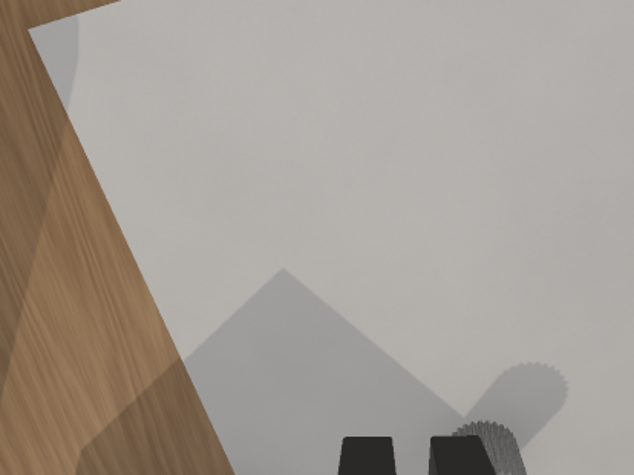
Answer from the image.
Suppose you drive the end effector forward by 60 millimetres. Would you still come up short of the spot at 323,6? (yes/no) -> yes
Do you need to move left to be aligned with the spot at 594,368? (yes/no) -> no
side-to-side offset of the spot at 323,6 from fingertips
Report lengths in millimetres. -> 12 millimetres to the left
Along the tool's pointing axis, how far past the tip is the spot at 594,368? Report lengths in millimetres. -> about 107 millimetres
